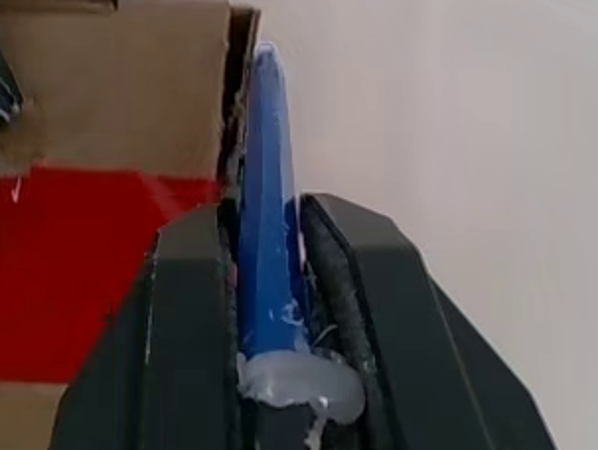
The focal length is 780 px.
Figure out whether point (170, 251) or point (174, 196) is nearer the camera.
Point (170, 251), I think.
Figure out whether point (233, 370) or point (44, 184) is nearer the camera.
Point (233, 370), I think.
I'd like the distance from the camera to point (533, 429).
It's 6.4 cm away.
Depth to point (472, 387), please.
It's roughly 6.5 cm from the lens.
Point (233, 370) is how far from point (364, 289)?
Around 1.5 cm, point to point.
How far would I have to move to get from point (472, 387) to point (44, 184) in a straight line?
Somewhere around 10.6 cm.
